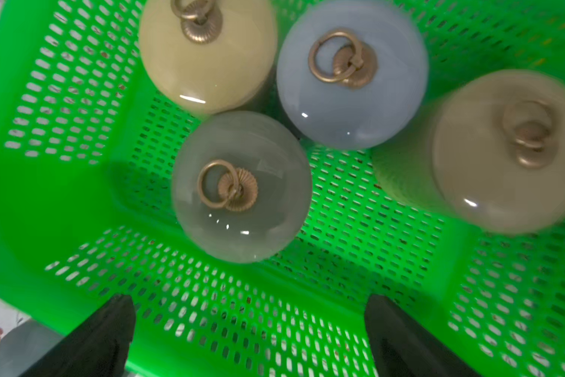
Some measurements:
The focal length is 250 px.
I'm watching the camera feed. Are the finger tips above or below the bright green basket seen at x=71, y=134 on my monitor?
Below.

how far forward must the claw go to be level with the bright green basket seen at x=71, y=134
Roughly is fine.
Approx. 5 in.

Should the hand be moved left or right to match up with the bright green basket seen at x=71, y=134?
Left.

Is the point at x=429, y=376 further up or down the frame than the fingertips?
Down.

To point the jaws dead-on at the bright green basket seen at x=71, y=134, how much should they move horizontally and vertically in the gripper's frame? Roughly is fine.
Left by 5 in, then up by 1 in.

